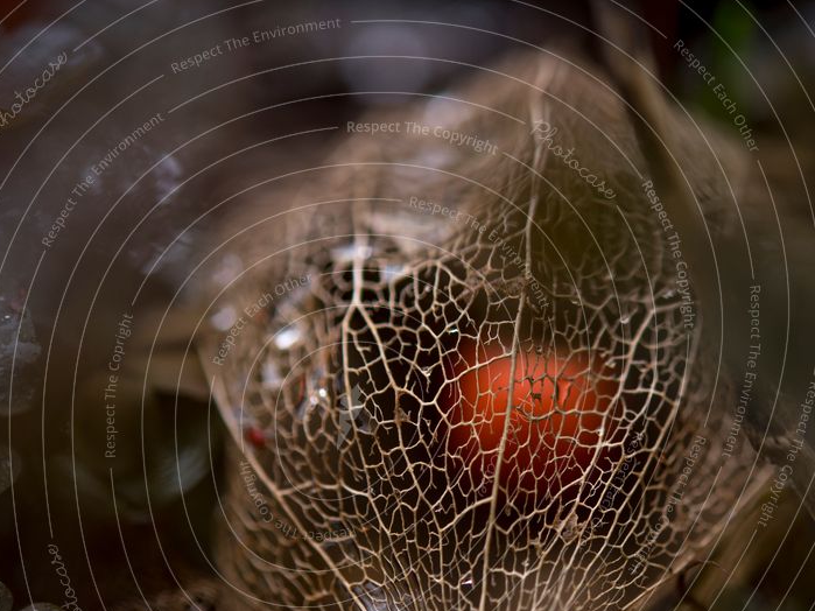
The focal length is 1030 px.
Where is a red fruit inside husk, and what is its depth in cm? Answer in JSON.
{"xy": [533, 416], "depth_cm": 7.3}
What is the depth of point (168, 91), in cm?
7.6
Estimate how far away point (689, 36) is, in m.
0.078
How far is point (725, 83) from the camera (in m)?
0.078
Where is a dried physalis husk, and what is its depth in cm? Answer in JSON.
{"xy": [468, 415], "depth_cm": 7.3}
